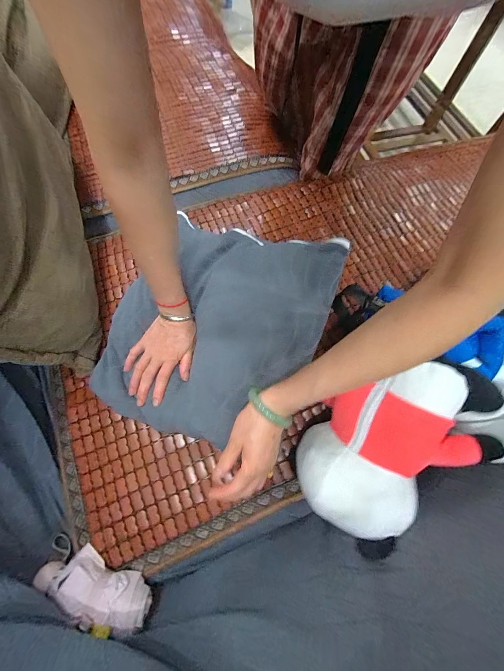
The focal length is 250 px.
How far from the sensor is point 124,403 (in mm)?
434

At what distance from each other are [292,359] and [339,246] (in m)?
0.208

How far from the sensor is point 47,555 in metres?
0.389

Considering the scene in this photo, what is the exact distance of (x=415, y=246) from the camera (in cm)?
57.7

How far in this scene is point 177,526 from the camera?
0.405 metres

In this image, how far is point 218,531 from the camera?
0.405 m

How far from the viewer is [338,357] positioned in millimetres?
272

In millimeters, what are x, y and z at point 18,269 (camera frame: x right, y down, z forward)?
(-333, -94, 361)

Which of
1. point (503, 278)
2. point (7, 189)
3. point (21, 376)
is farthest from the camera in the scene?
point (21, 376)

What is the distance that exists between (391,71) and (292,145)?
437 millimetres

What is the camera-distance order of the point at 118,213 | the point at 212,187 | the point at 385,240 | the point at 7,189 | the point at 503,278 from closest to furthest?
1. the point at 503,278
2. the point at 118,213
3. the point at 7,189
4. the point at 385,240
5. the point at 212,187

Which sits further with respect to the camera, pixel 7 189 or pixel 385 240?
pixel 385 240

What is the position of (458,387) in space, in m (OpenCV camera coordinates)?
(0.260, 0.066, 0.319)

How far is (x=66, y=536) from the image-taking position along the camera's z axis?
1.335 ft

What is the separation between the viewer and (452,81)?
1186 millimetres

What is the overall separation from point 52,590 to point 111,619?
0.310 feet

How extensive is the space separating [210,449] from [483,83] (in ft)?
5.948

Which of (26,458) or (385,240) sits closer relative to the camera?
(26,458)

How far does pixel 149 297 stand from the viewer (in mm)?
461

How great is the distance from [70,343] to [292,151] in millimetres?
842

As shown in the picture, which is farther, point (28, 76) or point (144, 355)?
point (28, 76)

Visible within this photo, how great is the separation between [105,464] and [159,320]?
0.263 m

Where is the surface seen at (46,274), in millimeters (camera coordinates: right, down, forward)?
(-322, -96, 397)
